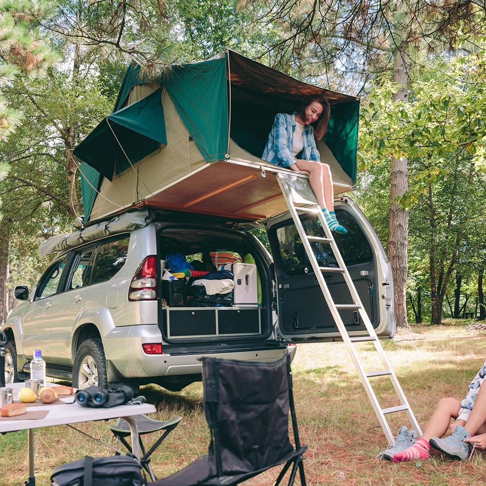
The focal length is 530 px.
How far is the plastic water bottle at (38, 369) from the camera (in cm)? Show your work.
Opposite edges: (38, 349), (37, 380)
True size ≈ 16.9 cm
Apparent size = sqrt((38 - 37)^2 + (380 - 349)^2) = 31 px
Depth = focal length * true size / apparent size = 530 * 16.9 / 31 = 288.9 cm
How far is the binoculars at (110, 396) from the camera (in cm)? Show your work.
Opposite edges: (74, 399), (145, 399)
True size ≈ 32.3 cm
Apparent size = 145 - 74 = 71 px
Depth = focal length * true size / apparent size = 530 * 32.3 / 71 = 241.1 cm
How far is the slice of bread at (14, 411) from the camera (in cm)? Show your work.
Opposite edges: (0, 412), (26, 407)
True size ≈ 11.5 cm
Apparent size = sqrt((26 - 0)^2 + (412 - 407)^2) = 26 px
Depth = focal length * true size / apparent size = 530 * 11.5 / 26 = 234.4 cm
